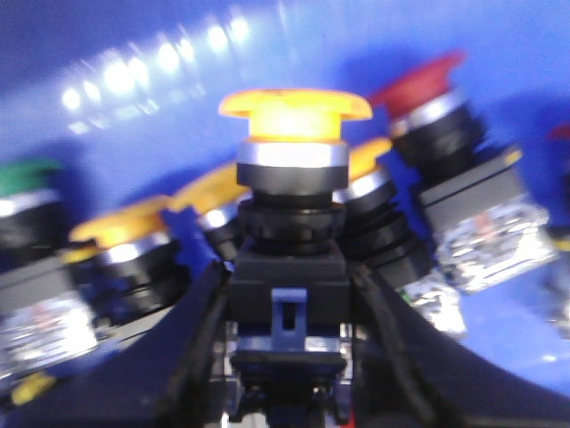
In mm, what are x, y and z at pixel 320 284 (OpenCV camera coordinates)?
(8, 22, 107)

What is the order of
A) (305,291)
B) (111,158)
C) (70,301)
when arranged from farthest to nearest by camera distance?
(111,158) > (70,301) > (305,291)

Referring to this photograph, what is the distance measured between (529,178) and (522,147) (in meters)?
0.013

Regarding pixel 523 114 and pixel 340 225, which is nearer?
pixel 340 225

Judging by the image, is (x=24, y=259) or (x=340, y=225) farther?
(x=24, y=259)

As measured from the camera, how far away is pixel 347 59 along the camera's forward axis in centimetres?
17.7

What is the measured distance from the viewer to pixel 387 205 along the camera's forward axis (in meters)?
0.155

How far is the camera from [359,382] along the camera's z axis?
0.103 metres

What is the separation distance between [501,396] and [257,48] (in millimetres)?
155

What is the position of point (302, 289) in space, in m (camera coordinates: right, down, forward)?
(0.004, 0.023, 0.107)

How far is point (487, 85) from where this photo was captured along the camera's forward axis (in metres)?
0.171

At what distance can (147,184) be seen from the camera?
0.617 feet

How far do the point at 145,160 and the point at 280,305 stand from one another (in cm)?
10.8

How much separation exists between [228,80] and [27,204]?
91 mm

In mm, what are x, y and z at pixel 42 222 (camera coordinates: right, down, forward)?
(-92, 11, 167)

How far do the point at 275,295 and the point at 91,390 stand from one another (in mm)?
50

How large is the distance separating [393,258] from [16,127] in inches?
6.69

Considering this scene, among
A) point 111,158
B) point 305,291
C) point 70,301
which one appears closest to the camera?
point 305,291

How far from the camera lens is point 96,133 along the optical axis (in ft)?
0.625

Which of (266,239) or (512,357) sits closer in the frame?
(266,239)

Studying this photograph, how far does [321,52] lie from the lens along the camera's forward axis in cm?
17.9

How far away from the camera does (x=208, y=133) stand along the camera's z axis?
0.185 m

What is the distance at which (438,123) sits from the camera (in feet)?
0.486
